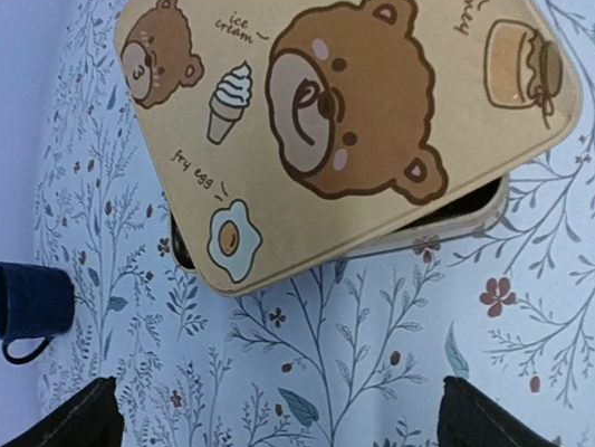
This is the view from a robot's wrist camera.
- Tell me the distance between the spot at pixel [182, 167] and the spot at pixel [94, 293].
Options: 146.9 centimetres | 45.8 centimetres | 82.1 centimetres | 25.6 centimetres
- 25.6 centimetres
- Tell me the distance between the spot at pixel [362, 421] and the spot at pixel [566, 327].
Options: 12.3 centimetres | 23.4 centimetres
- 12.3 centimetres
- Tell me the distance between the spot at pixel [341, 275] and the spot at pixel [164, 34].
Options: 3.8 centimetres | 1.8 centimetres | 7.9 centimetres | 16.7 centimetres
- 16.7 centimetres
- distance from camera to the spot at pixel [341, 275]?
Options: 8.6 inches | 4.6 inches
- 8.6 inches
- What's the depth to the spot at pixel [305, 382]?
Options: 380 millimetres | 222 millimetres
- 222 millimetres
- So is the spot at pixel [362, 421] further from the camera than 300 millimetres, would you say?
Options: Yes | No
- No
